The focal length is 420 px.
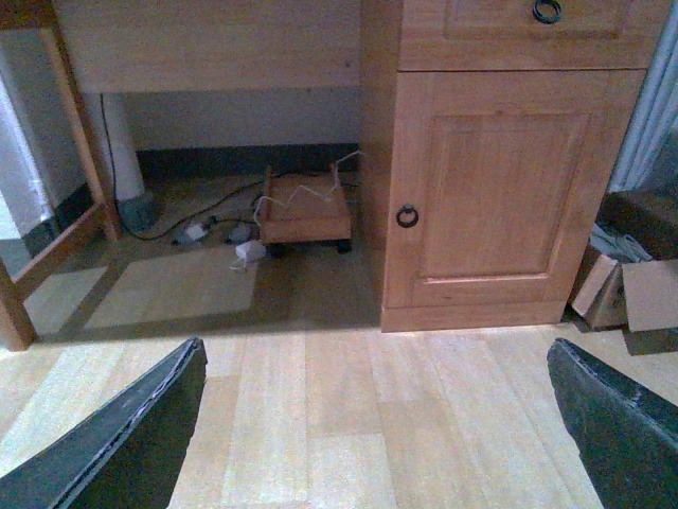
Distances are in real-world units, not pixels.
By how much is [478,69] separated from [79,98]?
0.97 meters

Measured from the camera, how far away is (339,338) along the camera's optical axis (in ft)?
3.05

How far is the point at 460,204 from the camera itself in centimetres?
79.5

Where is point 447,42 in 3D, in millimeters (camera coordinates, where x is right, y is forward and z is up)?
(167, 648, 335)

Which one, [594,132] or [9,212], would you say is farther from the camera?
[9,212]

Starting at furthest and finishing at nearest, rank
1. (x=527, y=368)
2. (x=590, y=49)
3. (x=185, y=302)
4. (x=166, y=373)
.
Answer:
(x=185, y=302) > (x=527, y=368) > (x=590, y=49) > (x=166, y=373)

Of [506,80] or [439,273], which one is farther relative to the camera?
[439,273]

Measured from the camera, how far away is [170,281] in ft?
3.73

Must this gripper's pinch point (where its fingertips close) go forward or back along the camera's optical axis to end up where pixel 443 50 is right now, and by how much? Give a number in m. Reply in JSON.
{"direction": "forward", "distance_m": 0.553}

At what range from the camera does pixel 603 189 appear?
79.9 cm

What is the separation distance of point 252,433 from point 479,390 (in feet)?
1.38

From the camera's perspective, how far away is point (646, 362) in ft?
2.78

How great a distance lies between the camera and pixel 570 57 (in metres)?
0.67

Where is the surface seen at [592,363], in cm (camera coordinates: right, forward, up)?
(5.3, 8.8, -2.2)

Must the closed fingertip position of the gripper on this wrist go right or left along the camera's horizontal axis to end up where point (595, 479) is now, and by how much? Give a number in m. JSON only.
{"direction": "right", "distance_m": 0.044}

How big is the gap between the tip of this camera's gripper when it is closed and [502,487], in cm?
66.5

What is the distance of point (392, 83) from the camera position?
0.71 metres

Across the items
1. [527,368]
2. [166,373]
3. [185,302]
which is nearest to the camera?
[166,373]

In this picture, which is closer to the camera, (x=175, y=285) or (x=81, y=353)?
(x=81, y=353)

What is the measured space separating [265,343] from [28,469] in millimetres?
880

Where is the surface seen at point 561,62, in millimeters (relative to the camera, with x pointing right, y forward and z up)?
(359, 675, 319)

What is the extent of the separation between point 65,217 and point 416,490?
3.709ft

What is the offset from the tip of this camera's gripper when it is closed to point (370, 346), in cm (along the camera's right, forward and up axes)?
(5.9, 80.6, -16.3)

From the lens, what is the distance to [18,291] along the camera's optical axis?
0.97 m

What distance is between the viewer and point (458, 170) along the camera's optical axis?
2.494ft

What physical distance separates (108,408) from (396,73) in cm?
69.4

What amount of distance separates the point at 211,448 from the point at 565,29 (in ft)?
2.87
